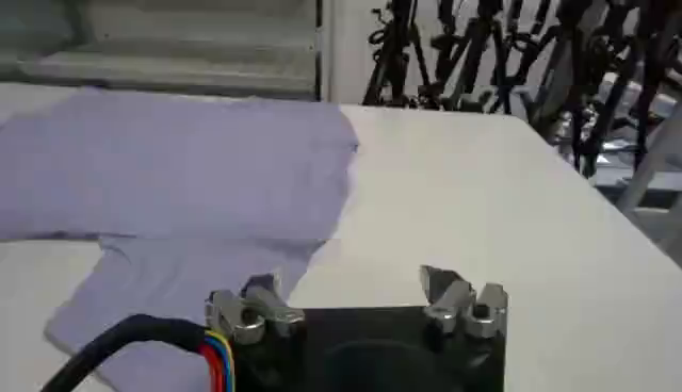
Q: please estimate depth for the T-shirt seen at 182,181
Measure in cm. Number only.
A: 44.9
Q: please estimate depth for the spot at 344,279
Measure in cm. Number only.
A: 33.0
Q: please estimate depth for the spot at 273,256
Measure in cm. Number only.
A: 34.9
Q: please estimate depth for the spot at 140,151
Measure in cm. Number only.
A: 50.7
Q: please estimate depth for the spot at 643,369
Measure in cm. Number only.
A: 27.0
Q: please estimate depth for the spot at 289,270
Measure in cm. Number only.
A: 33.6
